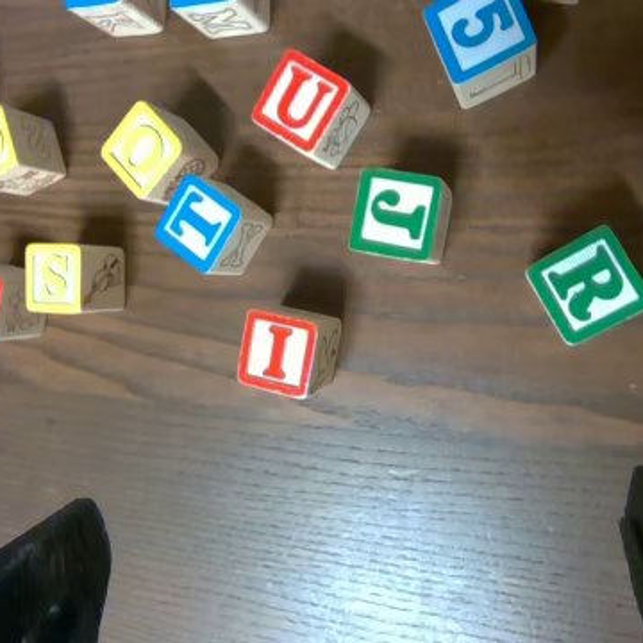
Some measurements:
jaws-to-block located at (313,109) translation = Left by 1.3 cm, up by 5.3 cm, forward by 15.3 cm.
lateral correction for the yellow-topped cube located at (75,274) = Left.
required lateral move for the wooden cube located at (290,345) = Left.
gripper advance to level with the yellow-topped cube located at (75,274) = 16.1 cm.
